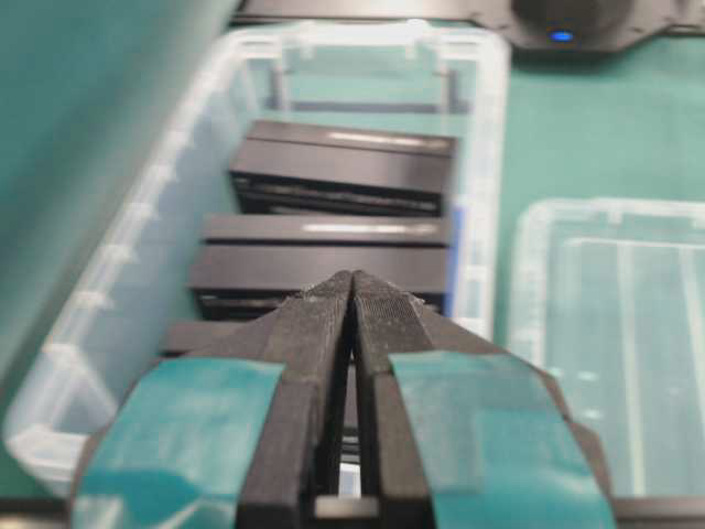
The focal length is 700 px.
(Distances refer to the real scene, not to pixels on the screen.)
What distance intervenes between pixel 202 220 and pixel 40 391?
0.147 meters

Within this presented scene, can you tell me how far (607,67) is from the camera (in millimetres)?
678

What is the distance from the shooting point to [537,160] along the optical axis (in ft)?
1.965

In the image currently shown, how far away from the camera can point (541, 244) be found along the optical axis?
518 millimetres

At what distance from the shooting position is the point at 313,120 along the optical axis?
49.7 cm

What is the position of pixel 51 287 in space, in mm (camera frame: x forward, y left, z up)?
(543, 224, -21)

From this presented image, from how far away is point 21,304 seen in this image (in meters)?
0.515

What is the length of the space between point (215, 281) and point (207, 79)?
13.3cm

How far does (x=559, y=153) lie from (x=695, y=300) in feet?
0.585

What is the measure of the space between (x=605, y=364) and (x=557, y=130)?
24.8 centimetres

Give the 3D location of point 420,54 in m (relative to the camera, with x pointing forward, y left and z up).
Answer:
(0.449, -0.051, 0.132)

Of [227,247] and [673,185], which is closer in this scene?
[227,247]

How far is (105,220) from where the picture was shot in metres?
0.598

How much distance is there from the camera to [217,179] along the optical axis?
1.427 ft

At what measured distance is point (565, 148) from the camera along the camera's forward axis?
0.607 m

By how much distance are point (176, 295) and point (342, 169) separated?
12.5cm

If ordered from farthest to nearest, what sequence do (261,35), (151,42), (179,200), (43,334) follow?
(151,42) > (43,334) > (261,35) > (179,200)

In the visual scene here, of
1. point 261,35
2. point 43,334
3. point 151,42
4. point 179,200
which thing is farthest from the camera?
point 151,42

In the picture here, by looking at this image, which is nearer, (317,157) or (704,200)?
(317,157)

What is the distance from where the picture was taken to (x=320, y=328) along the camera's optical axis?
0.108 metres

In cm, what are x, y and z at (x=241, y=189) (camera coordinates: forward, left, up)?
(44.7, 6.3, 4.5)

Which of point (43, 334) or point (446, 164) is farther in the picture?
point (43, 334)

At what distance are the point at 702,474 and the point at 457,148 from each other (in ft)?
0.785
